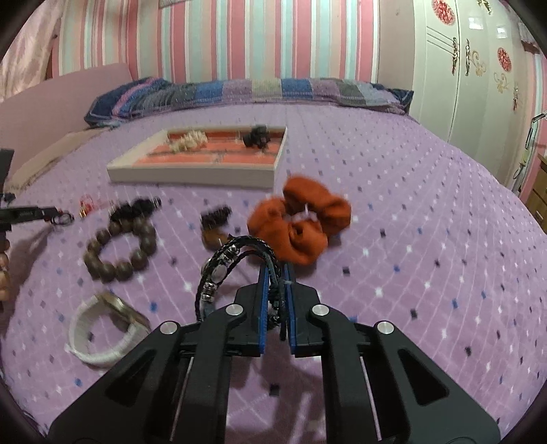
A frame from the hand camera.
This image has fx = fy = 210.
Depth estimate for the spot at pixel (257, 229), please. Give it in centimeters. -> Approx. 17.2 cm.
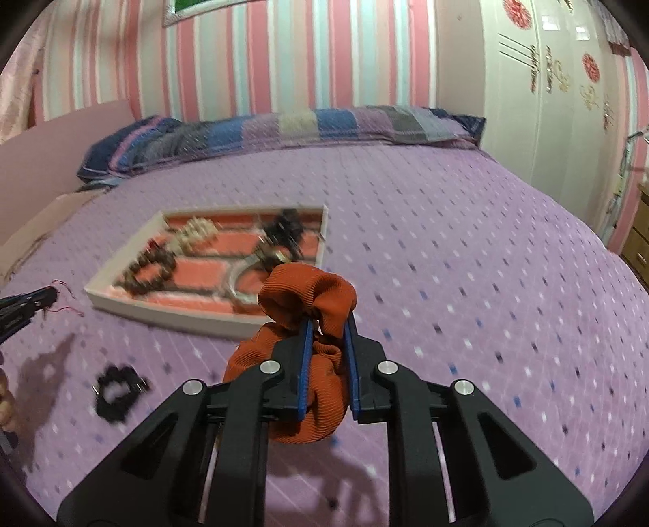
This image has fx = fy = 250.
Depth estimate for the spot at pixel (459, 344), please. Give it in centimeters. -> Approx. 20.3 cm.
